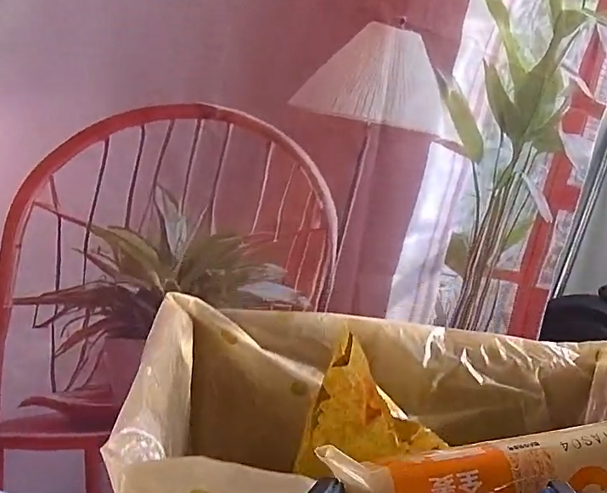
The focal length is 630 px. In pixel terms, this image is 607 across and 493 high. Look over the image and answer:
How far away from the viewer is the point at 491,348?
1.282 ft

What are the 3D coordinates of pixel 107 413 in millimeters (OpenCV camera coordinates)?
(-227, 178, 676)

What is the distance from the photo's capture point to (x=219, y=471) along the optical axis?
194 mm

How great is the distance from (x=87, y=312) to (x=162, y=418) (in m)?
0.416

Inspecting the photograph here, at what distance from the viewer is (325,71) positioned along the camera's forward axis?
2.255 feet

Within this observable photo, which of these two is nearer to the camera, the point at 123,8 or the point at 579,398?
the point at 579,398

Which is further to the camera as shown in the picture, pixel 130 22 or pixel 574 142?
pixel 574 142

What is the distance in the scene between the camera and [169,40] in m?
0.586

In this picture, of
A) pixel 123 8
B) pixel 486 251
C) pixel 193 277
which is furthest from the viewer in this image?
pixel 486 251

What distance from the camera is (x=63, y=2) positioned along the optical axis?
0.518 meters

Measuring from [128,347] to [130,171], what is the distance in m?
0.190

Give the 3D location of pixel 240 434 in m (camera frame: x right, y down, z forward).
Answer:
(-0.042, 0.115, 0.384)

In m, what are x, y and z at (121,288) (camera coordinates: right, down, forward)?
(-0.191, 0.039, 0.645)

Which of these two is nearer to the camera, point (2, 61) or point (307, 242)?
point (2, 61)

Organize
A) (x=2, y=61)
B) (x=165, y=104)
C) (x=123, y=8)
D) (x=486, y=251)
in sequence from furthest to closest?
(x=486, y=251), (x=165, y=104), (x=123, y=8), (x=2, y=61)

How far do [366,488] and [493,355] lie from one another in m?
0.274

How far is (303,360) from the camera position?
388mm

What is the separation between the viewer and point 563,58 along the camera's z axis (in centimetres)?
88.8

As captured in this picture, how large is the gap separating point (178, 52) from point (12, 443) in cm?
43.9

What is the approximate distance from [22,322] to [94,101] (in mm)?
224

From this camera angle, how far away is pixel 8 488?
0.628 metres

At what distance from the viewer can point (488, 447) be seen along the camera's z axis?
0.481 ft
